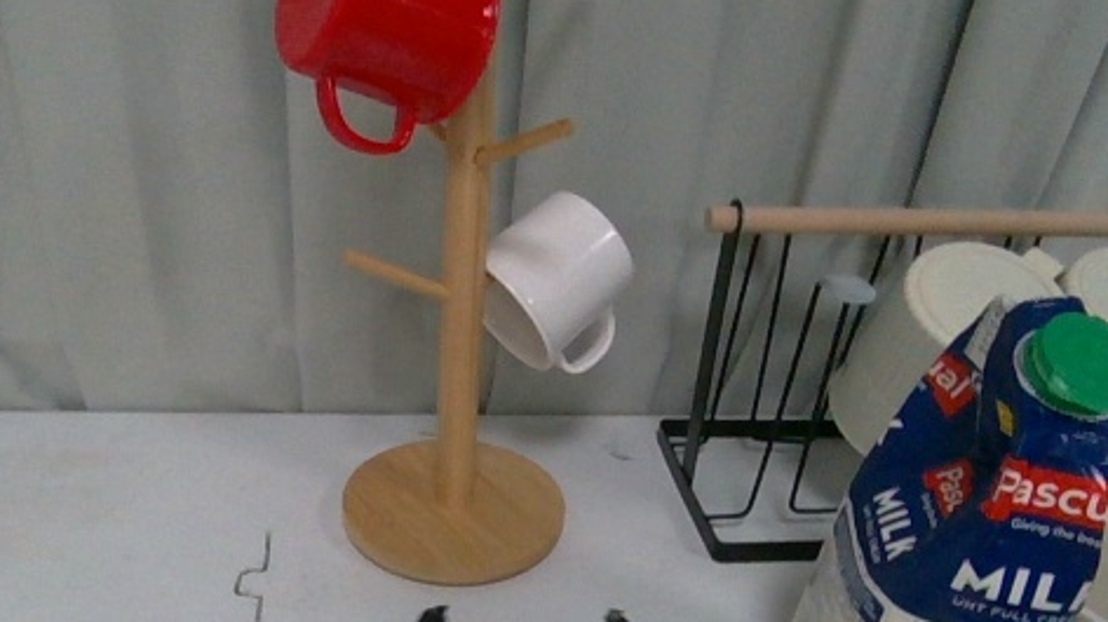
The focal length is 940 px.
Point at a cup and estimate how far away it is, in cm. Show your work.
Position in the image: (557, 266)
Endpoints: (531, 365), (577, 197)
Size in the image = √((577 − 531)² + (365 − 197)²) = 174 px
Physical size ≈ 9.0 cm
Distance = focal length × physical size ÷ size in the image = 940 × 9.0 ÷ 174 = 48.6 cm
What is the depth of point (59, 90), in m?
0.483
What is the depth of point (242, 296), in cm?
56.7
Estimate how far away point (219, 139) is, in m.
0.508
